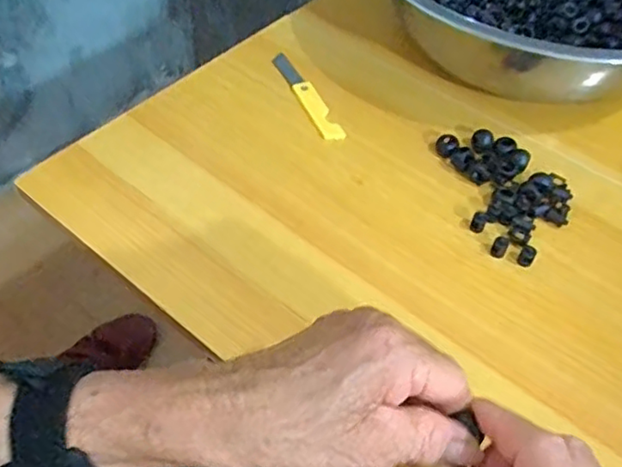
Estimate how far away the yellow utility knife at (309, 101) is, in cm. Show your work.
Edges: (278, 53), (337, 140)
Real size parallel to the image plane ≈ 8.8 cm
Apparent size = √((337 - 278)² + (140 - 53)²) = 105 px
Focal length ≈ 620 px
Depth = focal length · real size / apparent size = 620 · 8.8 / 105 = 52.0 cm
